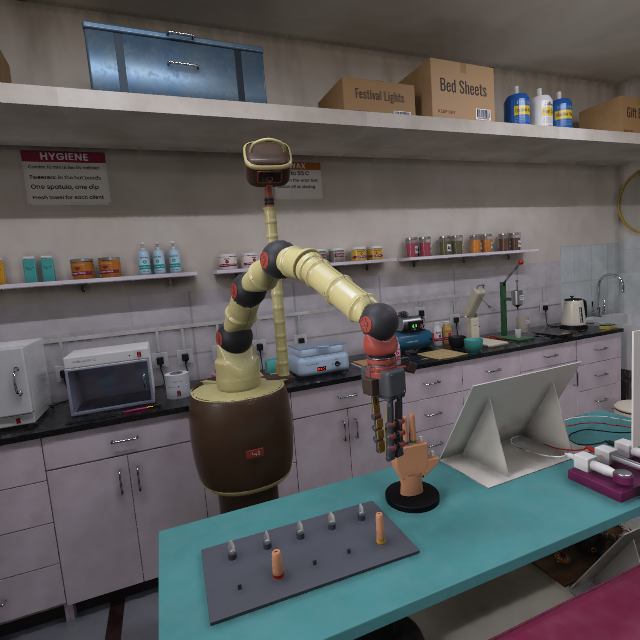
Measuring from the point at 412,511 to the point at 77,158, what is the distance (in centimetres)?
216.3

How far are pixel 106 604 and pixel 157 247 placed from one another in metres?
1.681

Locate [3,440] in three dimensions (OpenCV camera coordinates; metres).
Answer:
(-1.224, 0.466, 1.584)

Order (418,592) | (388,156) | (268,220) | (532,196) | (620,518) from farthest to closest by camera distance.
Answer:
(532,196), (388,156), (268,220), (620,518), (418,592)

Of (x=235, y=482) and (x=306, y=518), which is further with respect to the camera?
(x=235, y=482)

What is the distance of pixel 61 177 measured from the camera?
2.005m

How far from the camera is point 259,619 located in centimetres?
70.8

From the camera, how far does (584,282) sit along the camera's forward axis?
3400 millimetres

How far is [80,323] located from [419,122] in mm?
2035

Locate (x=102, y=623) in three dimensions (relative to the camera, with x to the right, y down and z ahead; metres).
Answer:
(-0.915, 1.277, 1.724)

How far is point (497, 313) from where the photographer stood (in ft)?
10.118

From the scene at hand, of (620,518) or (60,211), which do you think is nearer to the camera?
(620,518)

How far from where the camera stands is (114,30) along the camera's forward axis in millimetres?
1624

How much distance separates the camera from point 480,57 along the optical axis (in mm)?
2755

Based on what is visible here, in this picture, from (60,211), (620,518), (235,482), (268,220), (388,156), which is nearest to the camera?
(620,518)

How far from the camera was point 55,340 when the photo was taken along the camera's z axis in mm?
2039

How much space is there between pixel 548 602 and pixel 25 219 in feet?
8.383

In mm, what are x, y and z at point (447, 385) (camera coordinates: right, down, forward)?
(736, 378, 2365)

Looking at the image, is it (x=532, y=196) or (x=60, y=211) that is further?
(x=532, y=196)

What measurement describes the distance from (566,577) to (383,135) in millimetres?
2053

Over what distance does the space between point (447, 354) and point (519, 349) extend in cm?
47.7

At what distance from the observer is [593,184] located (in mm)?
3359

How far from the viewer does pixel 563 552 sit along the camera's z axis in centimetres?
128.0
